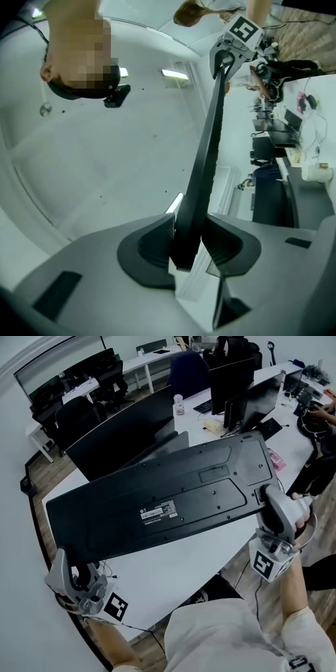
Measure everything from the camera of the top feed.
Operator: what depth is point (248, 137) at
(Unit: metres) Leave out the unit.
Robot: 3.087
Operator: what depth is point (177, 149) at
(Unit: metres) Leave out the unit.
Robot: 3.507
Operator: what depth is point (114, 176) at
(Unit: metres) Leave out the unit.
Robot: 2.075
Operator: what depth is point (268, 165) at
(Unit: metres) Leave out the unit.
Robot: 1.171
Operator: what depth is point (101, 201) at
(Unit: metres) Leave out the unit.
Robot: 1.864
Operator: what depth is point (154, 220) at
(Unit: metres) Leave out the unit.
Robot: 0.089
